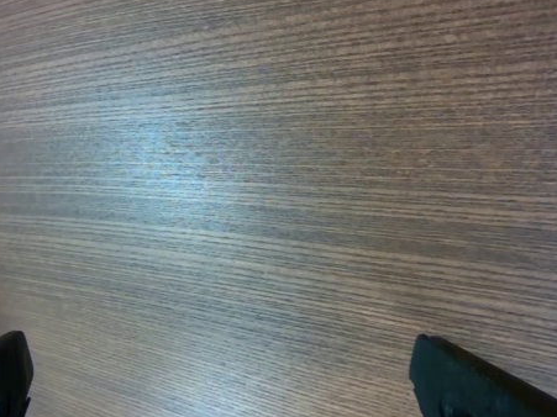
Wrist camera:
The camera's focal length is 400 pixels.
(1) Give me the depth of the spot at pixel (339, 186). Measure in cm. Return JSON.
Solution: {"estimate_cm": 16.7}
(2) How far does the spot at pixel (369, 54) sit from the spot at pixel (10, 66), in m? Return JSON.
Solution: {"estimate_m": 0.214}
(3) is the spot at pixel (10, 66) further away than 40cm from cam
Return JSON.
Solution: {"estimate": false}
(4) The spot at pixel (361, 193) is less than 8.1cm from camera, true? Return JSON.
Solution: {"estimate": false}
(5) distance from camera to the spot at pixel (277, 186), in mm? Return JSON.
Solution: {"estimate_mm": 176}
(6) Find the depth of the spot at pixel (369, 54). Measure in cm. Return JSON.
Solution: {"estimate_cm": 15.9}
